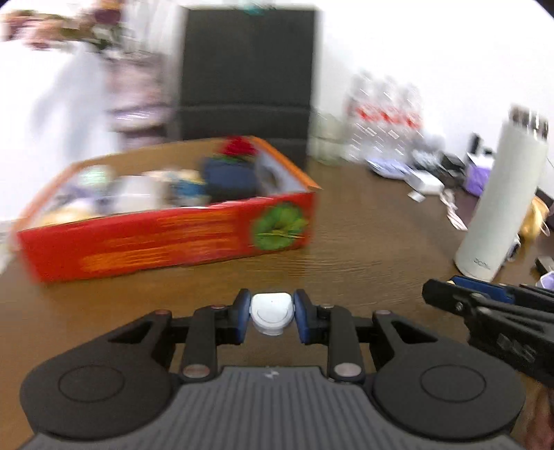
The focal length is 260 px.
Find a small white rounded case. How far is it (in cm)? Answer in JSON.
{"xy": [271, 312], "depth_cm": 12.4}
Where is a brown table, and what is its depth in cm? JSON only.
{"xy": [364, 242], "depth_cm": 30.5}
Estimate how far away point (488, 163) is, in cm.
48.5
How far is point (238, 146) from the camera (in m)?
0.373
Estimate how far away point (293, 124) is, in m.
0.445
